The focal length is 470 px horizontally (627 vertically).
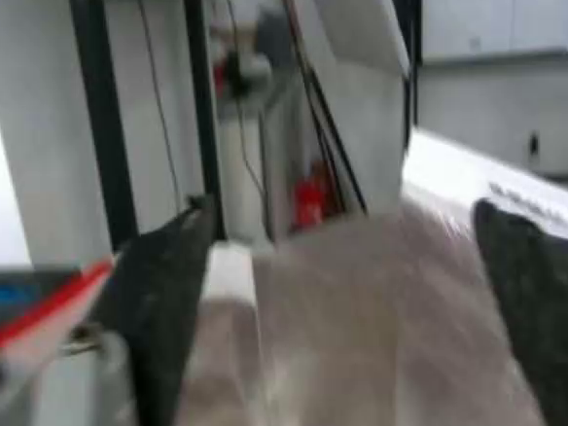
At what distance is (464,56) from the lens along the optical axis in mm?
2474

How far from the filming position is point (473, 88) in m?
2.623

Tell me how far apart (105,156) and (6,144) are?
153 millimetres

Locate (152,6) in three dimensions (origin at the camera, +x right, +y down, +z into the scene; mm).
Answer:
(-302, -358, 1123)

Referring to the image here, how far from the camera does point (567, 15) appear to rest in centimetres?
233.6

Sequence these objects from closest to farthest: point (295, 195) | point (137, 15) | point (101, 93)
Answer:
point (101, 93)
point (137, 15)
point (295, 195)

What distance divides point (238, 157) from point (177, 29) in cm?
65.9

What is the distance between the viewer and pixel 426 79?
2.645 metres

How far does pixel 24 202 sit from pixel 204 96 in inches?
25.01

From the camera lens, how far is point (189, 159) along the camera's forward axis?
133.3cm

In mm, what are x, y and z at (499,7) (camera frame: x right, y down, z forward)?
(1105, -788, 2386)

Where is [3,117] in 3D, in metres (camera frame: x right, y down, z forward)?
(-0.427, -0.109, 0.745)

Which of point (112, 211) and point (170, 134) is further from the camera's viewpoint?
point (170, 134)

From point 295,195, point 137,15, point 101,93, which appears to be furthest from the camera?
point 295,195

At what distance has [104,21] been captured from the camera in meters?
0.806

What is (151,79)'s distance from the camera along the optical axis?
3.734 feet

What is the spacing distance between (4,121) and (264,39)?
1901 millimetres

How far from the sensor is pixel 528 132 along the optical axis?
2635 mm

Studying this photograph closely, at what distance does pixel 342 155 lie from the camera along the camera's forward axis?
8.690 ft

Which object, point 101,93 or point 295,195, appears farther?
point 295,195

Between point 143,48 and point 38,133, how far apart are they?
35.3 centimetres

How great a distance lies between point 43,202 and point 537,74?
2550 millimetres
